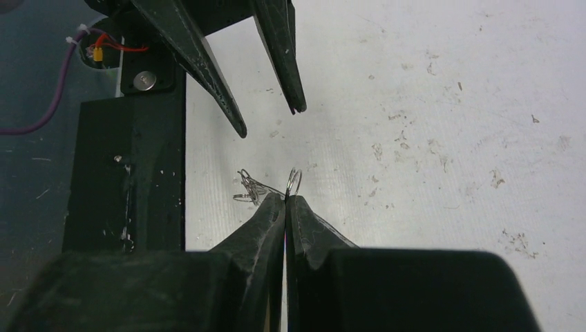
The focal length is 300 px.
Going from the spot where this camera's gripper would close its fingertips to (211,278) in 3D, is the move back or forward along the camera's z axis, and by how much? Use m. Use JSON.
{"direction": "back", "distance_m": 0.113}

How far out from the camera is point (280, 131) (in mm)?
362

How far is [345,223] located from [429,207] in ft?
0.304

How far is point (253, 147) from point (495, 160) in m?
0.278

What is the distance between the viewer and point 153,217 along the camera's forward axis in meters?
0.334

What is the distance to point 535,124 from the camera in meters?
0.351

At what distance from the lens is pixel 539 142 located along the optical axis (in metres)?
0.343

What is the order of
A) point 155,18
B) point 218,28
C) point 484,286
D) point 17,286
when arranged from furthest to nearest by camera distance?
point 17,286
point 218,28
point 155,18
point 484,286

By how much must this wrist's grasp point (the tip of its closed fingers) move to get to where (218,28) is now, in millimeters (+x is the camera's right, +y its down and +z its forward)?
(-44, -106, 42)

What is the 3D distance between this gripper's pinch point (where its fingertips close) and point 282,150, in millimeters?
208

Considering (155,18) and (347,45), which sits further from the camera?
(347,45)

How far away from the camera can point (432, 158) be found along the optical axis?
0.343m

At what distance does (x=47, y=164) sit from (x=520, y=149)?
0.562 meters

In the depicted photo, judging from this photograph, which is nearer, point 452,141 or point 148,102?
point 452,141

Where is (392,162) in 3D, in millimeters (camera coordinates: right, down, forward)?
(116, -3, 343)

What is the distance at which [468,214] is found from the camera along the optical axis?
319 millimetres

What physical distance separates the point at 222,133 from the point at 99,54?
20.6 centimetres

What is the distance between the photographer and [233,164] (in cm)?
35.2

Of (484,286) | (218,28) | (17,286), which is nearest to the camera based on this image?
(484,286)

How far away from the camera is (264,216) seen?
4.41 inches

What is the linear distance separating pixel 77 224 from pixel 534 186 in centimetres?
51.1

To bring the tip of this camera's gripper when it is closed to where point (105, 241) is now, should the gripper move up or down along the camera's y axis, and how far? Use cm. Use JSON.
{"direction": "down", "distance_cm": 6.5}

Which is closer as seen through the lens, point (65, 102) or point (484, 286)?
point (484, 286)

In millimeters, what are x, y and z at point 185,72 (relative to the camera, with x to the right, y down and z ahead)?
(-140, -124, 399)

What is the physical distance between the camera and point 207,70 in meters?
0.145

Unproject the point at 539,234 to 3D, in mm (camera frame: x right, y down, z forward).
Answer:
(260, 72, 309)

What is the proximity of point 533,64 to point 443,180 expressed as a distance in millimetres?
206
